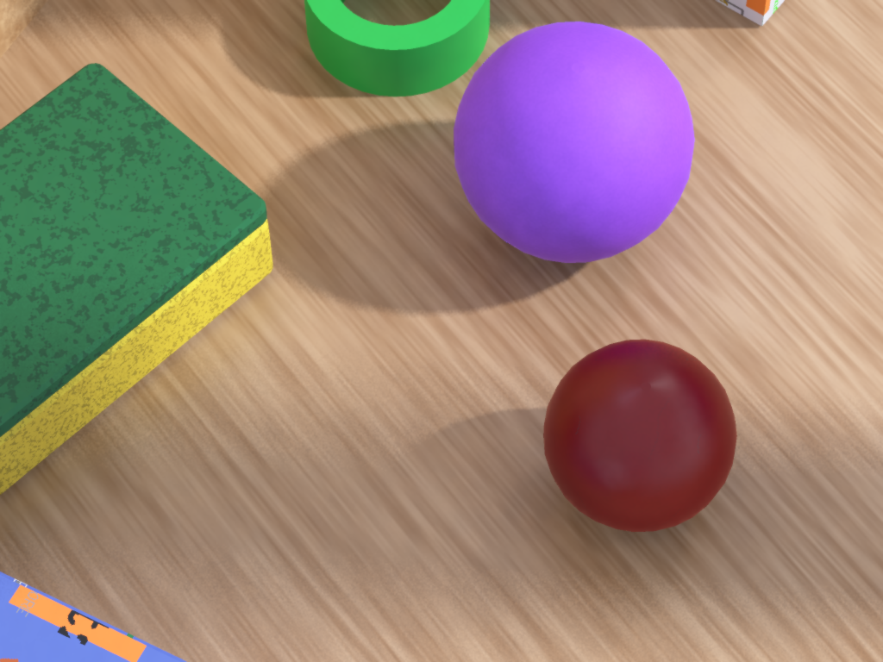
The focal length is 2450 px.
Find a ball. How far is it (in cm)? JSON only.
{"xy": [640, 435], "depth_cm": 52.3}
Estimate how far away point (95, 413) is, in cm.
56.9
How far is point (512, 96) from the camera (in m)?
0.556
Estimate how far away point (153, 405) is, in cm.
57.4
